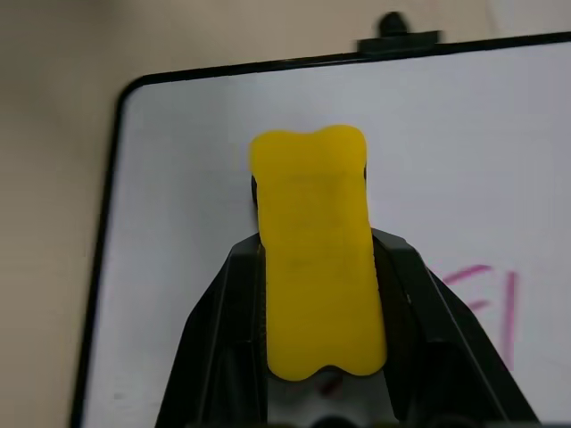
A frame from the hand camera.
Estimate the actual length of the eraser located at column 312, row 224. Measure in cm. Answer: About 6.0 cm.
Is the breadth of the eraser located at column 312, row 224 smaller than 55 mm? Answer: Yes.
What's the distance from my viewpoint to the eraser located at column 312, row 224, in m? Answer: About 0.090 m.
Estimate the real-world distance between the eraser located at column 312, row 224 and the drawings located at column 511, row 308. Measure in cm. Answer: About 6.2 cm.
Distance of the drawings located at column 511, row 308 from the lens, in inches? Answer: About 3.8 in.
